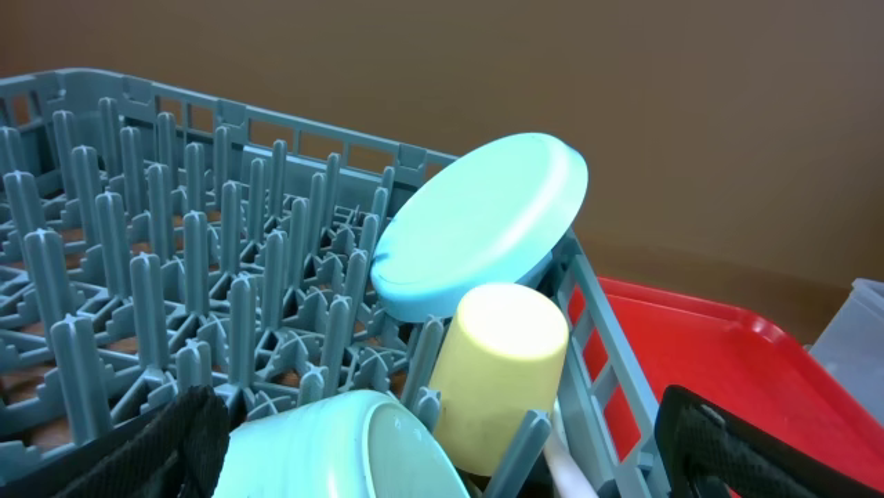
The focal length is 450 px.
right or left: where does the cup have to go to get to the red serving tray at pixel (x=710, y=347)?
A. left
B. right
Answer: B.
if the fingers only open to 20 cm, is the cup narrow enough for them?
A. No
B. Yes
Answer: B.
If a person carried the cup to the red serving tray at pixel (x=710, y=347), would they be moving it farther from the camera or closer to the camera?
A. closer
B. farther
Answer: B.
